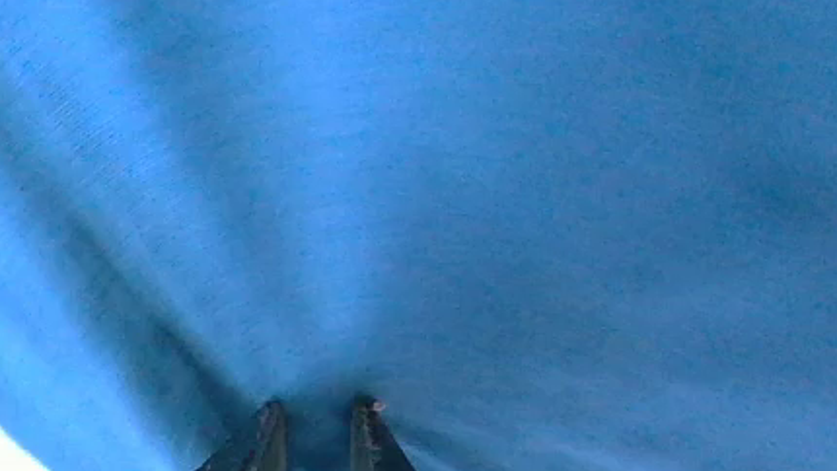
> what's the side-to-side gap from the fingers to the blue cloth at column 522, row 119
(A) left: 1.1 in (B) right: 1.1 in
B
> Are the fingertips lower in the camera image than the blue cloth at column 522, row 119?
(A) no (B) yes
B
